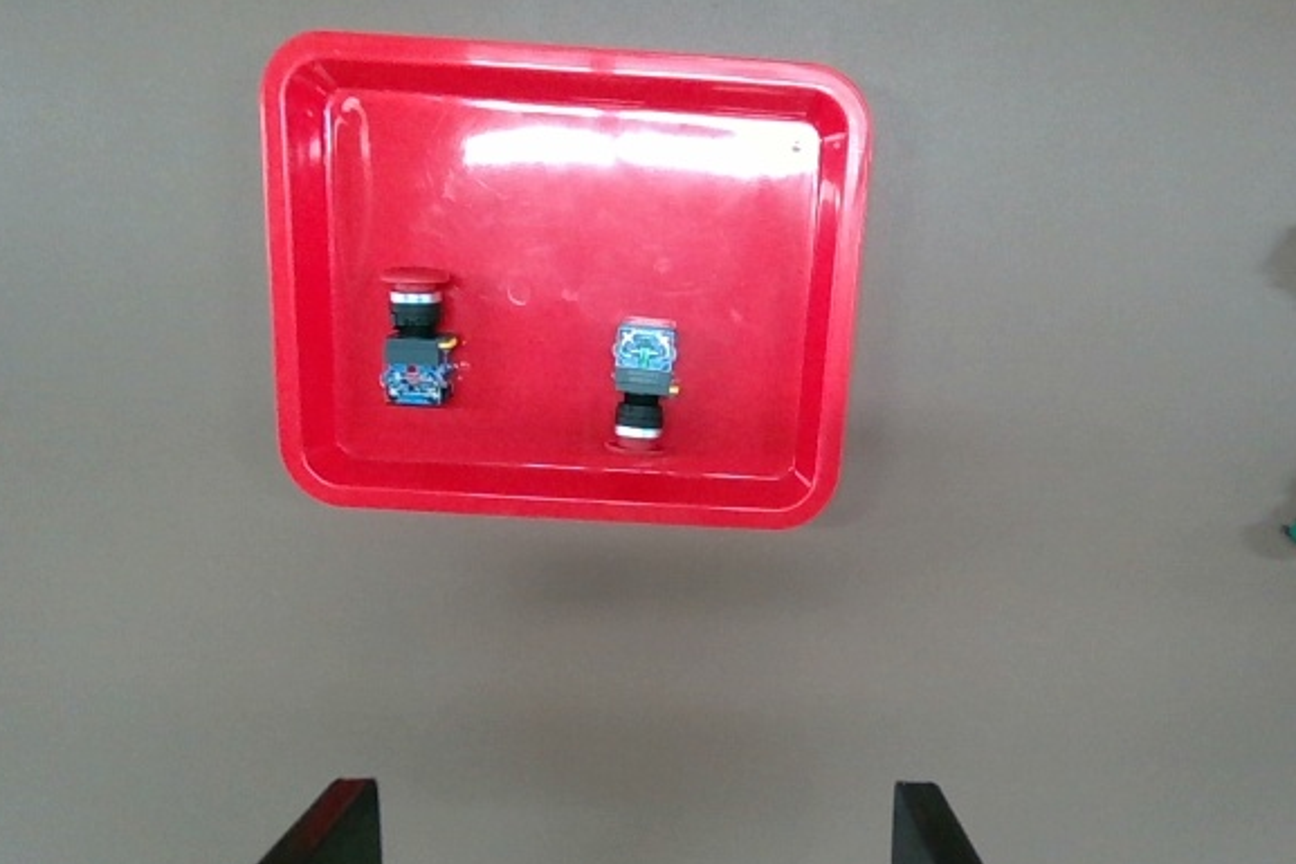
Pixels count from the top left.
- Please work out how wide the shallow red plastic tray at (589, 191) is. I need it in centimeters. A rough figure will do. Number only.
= 33
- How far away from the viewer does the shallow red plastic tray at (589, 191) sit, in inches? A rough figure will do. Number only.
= 20
